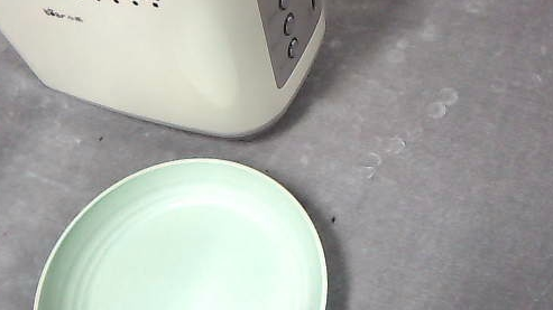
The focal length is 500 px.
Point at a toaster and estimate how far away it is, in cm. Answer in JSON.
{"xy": [192, 41], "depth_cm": 30.3}
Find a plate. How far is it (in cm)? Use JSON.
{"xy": [196, 254], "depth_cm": 36.2}
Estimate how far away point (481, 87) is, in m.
0.380
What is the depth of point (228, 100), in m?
0.348
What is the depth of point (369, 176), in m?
0.367
